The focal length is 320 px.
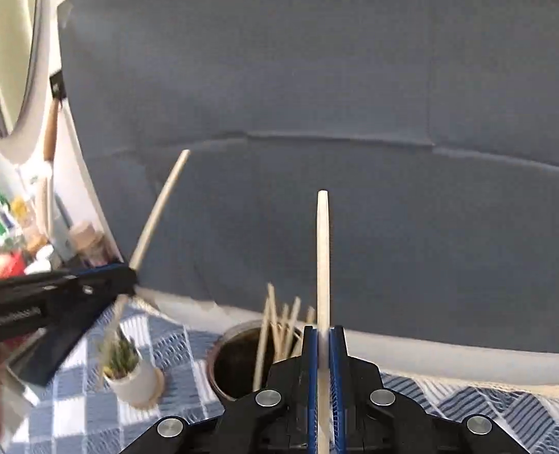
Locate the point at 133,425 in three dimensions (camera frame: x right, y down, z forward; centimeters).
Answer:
(-22.8, 28.3, 36.6)

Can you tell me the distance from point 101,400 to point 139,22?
56.4 centimetres

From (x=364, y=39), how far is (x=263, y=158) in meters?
0.18

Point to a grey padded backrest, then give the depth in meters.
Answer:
(394, 122), 0.291 meters

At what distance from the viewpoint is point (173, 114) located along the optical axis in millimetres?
385

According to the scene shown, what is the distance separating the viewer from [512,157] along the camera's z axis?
0.25 metres

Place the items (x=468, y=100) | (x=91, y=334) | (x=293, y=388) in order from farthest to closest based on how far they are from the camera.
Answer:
(x=91, y=334)
(x=468, y=100)
(x=293, y=388)

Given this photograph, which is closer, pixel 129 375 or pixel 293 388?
pixel 293 388

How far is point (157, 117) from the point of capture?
39.6 centimetres

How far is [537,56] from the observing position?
0.629 feet

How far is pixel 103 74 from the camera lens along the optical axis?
0.39 metres

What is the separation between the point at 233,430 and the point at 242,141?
341 millimetres

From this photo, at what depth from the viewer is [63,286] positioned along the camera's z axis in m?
0.15

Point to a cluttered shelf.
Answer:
(15, 235)

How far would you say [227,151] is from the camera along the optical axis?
0.38 metres

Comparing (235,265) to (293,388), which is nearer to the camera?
(293,388)

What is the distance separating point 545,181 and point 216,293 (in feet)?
1.72

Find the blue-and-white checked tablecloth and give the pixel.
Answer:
(497, 410)

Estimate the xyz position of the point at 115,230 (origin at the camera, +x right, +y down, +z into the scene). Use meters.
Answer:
(-0.336, -0.001, 0.584)

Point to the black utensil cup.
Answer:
(235, 369)

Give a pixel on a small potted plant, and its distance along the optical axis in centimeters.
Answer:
(130, 369), 37.5 centimeters

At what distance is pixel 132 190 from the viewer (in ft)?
1.62
